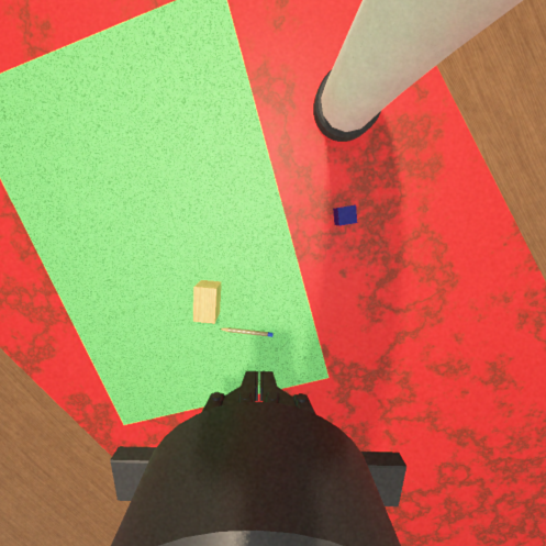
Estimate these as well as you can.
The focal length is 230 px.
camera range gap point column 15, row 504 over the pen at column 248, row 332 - 118cm
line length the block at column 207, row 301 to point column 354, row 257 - 24cm
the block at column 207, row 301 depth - 34cm
